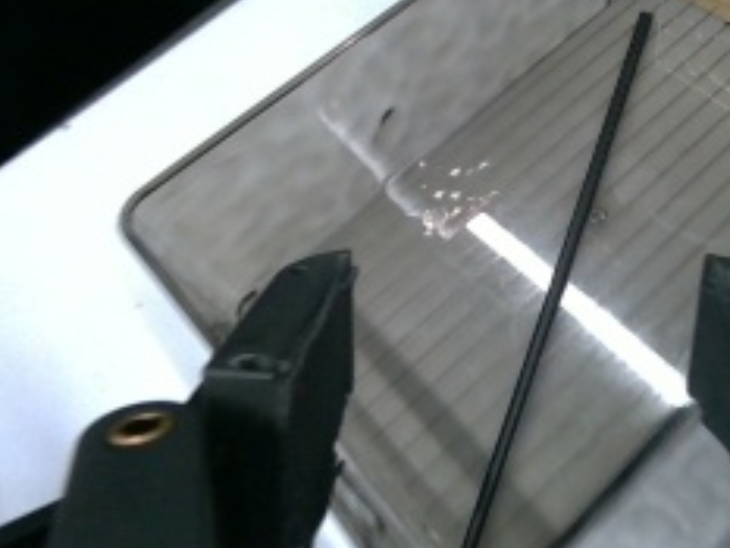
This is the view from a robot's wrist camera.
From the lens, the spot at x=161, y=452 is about 3 in away.
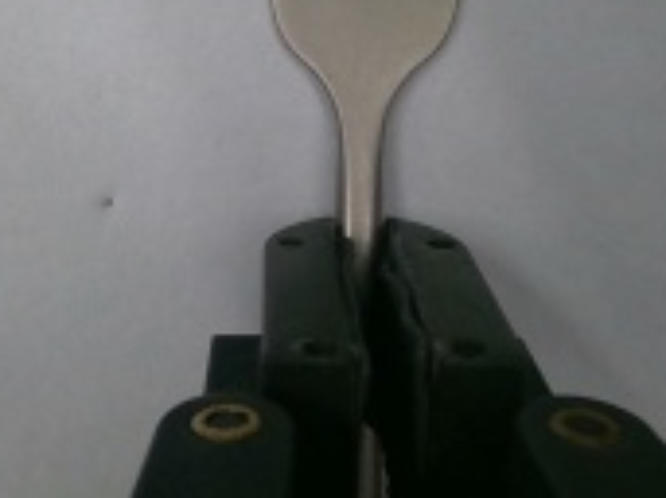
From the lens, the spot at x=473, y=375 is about 3 in away.
